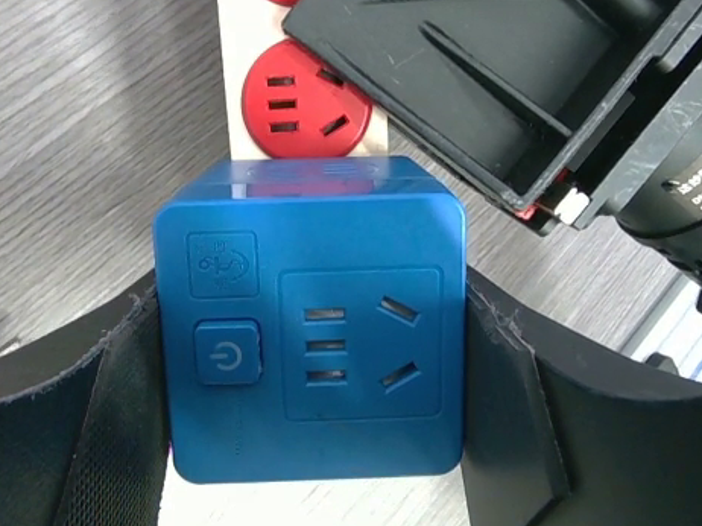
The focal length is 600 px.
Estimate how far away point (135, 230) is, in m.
0.216
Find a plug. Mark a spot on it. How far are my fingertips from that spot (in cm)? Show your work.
Where the fingertips would meet: at (320, 269), depth ≈ 14.9 cm
Plug: at (310, 275), depth ≈ 11.0 cm
Ahead = object depth - fingertip depth = 11.0 - 14.9 = -3.9 cm
Right of the fingertips ≈ -0.1 cm
Down from the fingertips ≈ -0.4 cm
Total distance = √(ahead² + right² + down²) = √((-3.9)² + (-0.1)² + (-0.4)²) = 3.9 cm
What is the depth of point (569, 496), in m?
0.072
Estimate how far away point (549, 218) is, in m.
0.166
